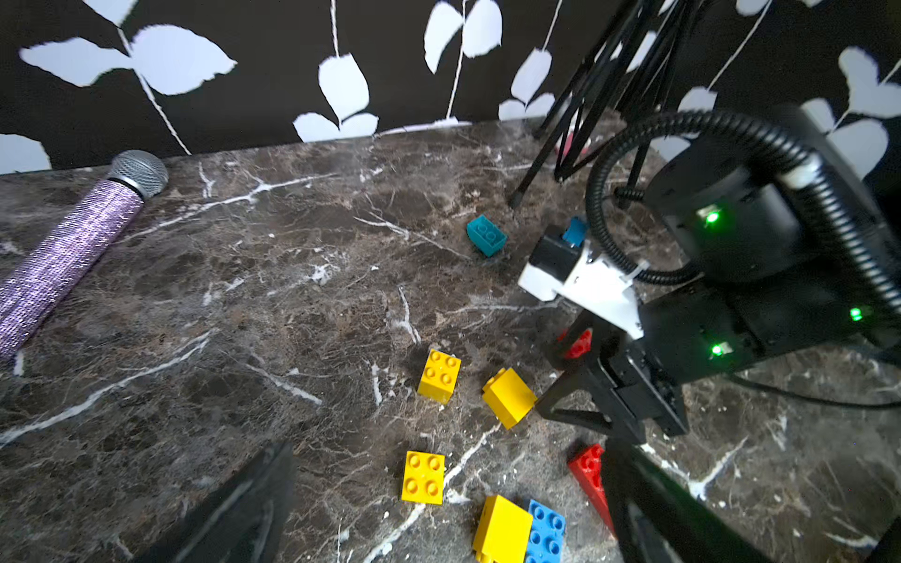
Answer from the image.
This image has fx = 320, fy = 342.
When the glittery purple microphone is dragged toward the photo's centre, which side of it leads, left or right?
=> Right
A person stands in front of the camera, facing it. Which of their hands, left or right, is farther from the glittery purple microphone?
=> Left
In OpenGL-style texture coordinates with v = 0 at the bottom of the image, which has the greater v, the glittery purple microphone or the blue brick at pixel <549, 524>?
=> The glittery purple microphone
